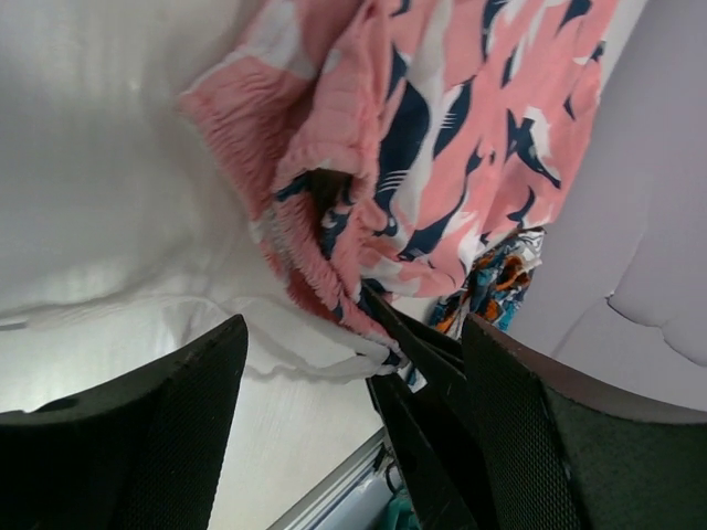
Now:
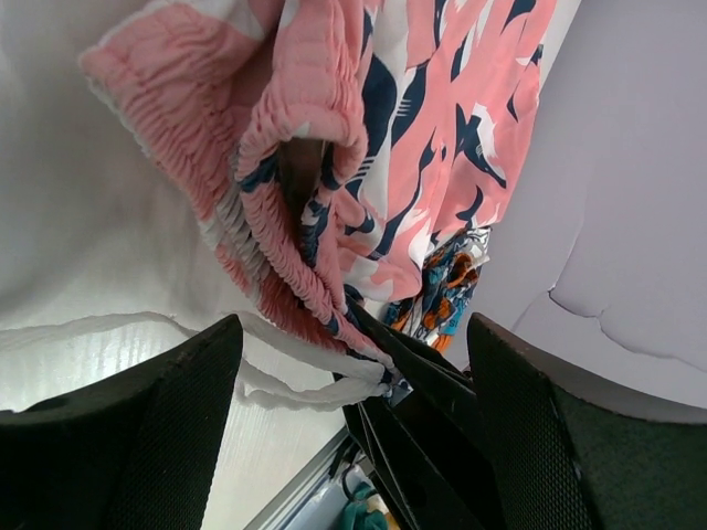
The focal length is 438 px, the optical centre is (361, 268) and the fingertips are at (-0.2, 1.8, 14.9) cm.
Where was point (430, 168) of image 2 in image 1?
[477, 173]
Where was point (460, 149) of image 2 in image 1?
[511, 151]
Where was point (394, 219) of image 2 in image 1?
[439, 221]
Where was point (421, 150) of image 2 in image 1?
[467, 157]
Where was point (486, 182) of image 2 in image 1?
[539, 183]
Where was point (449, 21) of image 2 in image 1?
[497, 35]
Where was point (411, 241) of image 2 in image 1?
[460, 242]
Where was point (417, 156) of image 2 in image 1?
[462, 163]
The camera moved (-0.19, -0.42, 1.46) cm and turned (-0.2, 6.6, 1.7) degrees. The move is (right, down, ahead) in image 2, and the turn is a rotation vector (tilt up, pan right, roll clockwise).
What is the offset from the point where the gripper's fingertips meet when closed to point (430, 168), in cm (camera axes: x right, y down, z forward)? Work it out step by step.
Match in image 1: (477, 173)
Lens distortion: small
Corrected for the turn = (477, 173) rotated by (0.2, -6.6, -1.7) degrees = (422, 171)
Disparity in x = 422 - 430 = -8 px, too small to triangulate
Estimated depth: about 26.2 cm
Right of the camera = (x - centre x) * depth / focal length = (430 - 361) * 26.2 / 438 = 4.1 cm
Down from the camera = (y - centre y) * depth / focal length = (168 - 268) * 26.2 / 438 = -6.0 cm
Offset = (right, down, depth) - fingertips = (4.1, -6.0, 26.2) - (-0.2, 1.8, 14.9) = (4.3, -7.8, 11.3) cm
Would the fingertips close on that exact spot? no
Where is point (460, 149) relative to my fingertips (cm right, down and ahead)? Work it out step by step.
Match in image 1: (511, 151)
Lens distortion: small
Corrected for the turn = (511, 151) rotated by (0.2, -6.6, -1.7) degrees = (453, 150)
Disparity in x = 453 - 460 = -7 px, too small to triangulate
Estimated depth: about 35.2 cm
Right of the camera = (x - centre x) * depth / focal length = (460 - 361) * 35.2 / 438 = 8.0 cm
Down from the camera = (y - centre y) * depth / focal length = (149 - 268) * 35.2 / 438 = -9.6 cm
Offset = (right, down, depth) - fingertips = (8.0, -9.6, 35.2) - (-0.2, 1.8, 14.9) = (8.2, -11.4, 20.3) cm
Would the fingertips close on that exact spot? no
